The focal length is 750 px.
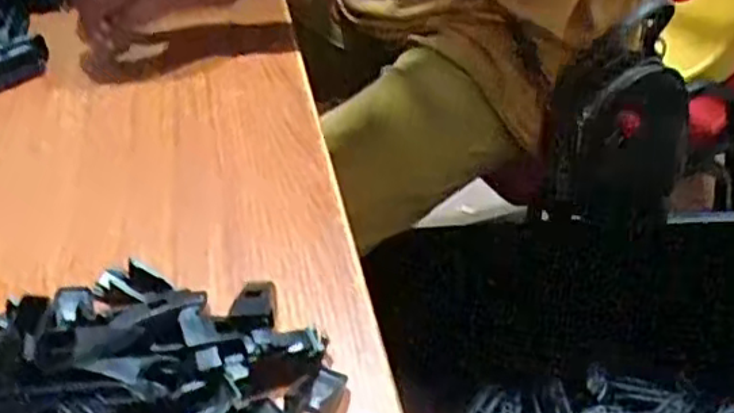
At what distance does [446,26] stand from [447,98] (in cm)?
6.7

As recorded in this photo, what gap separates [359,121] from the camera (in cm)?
66.3

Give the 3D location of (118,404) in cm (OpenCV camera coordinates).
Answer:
(-9.2, 7.3, 27.6)

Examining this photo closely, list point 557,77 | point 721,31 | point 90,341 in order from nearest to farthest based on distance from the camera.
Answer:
point 90,341 < point 557,77 < point 721,31

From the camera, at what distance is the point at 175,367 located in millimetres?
298

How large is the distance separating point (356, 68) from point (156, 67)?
1.297ft

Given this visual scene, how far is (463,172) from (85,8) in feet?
1.224

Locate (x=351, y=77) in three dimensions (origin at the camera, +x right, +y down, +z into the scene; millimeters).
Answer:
(-20, -164, 962)

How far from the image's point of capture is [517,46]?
2.189 ft

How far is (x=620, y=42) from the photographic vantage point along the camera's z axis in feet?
2.262

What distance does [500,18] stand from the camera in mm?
646

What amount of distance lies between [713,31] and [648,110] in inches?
12.14

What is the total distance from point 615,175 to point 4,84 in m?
0.579

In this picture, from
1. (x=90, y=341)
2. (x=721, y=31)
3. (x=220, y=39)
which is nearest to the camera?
(x=90, y=341)

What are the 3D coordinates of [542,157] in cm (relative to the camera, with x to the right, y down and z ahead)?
(17.0, -4.8, 74.0)

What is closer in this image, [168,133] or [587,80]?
[168,133]

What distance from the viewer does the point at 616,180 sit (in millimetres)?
793

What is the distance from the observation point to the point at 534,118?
0.710m

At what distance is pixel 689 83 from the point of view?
2.752 ft

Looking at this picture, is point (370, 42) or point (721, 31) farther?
point (721, 31)

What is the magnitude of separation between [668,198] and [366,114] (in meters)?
0.377

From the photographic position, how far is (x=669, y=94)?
778 millimetres

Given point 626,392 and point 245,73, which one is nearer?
point 245,73
